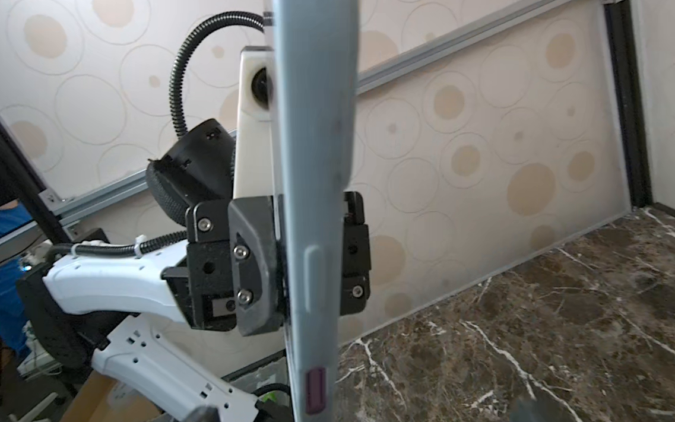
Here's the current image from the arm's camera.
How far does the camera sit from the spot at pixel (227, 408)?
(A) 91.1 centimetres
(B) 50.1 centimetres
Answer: (B)
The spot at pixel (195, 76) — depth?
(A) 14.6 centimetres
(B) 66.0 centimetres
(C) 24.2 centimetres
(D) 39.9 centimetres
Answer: (B)
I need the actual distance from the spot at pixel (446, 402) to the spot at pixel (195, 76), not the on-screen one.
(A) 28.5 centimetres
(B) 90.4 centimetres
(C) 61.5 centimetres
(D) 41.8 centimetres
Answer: (C)
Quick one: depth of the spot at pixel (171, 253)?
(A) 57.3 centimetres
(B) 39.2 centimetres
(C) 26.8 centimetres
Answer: (B)
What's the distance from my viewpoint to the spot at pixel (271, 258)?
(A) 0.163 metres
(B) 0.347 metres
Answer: (A)
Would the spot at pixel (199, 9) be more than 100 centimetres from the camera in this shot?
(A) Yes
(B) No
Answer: (B)
